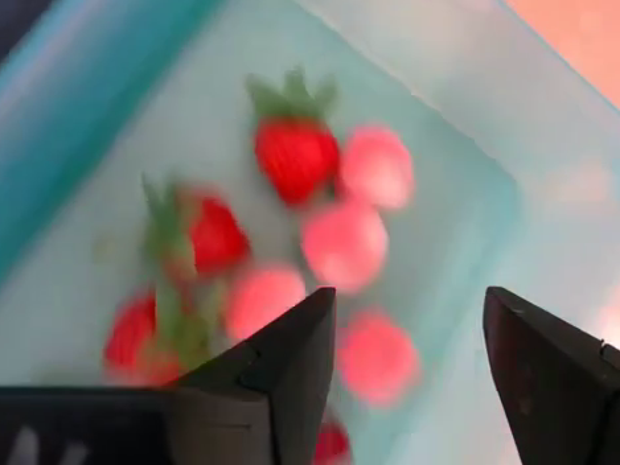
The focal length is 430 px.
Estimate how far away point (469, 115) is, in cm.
20.9
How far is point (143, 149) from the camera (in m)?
0.156
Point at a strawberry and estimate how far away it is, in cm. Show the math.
Position in the image: (296, 148)
Endpoints: (255, 142), (331, 133)
Apparent size = √((331 - 255)² + (142 - 133)²) = 77 px
True size ≈ 2.8 cm
Distance = focal length · true size / apparent size = 430 · 2.8 / 77 = 15.6 cm
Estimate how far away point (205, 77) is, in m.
0.164
